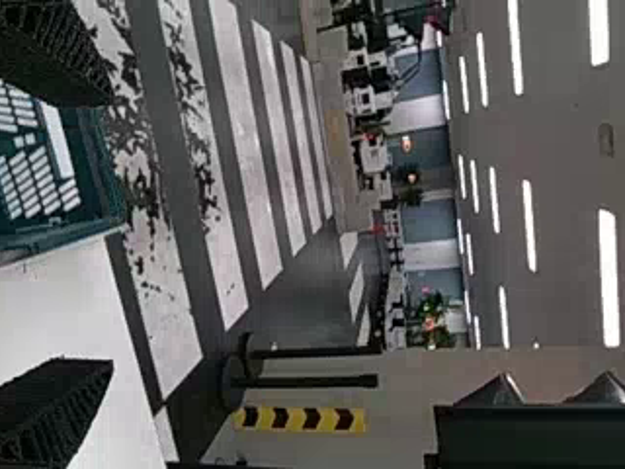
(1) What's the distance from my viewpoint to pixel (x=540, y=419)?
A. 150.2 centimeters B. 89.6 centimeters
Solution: A
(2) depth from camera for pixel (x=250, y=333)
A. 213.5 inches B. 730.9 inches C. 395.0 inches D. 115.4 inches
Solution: D
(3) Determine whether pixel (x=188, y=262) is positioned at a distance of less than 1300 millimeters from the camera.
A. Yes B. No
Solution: B
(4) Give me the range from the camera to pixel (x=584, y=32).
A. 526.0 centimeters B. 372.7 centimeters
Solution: B
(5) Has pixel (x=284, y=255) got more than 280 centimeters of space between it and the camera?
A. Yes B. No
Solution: A
